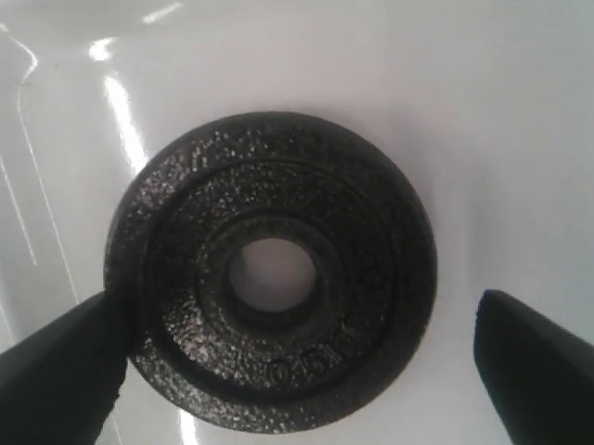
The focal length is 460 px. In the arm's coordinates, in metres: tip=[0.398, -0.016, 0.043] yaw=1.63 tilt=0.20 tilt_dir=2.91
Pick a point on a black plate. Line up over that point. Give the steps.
Black plate: at (270, 273)
Spot straight below the gripper: (295, 283)
Error right in the picture ≈ -0.008 m
Error up in the picture ≈ 0.003 m
Picture right, in the arm's axes = (cos(yaw), sin(yaw)) = (cos(1.63), sin(1.63)) = (-0.059, 0.998)
Picture up, in the arm's axes = (-sin(yaw), cos(yaw)) = (-0.998, -0.059)
Move = error right × picture right + error up × picture up = -0.008 × (-0.059, 0.998) + 0.003 × (-0.998, -0.059) = (-0.003, -0.008) m
Goal = tip + move = (0.398, -0.016) + (-0.003, -0.008) = (0.395, -0.024) m
Distance to move = √((-0.003)² + (-0.008)²) = 0.009 m
Lined up before moving (within 0.02 m)? 0.009 < 0.02, so yes
